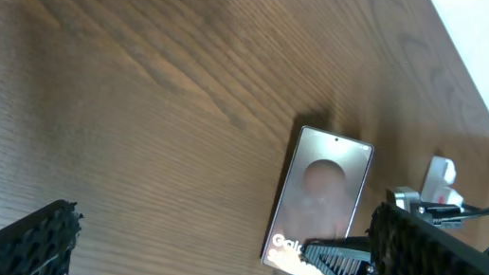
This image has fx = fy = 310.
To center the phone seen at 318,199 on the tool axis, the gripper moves 10.1 cm right and 16.4 cm down.
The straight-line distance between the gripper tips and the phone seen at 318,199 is 27.1 cm.
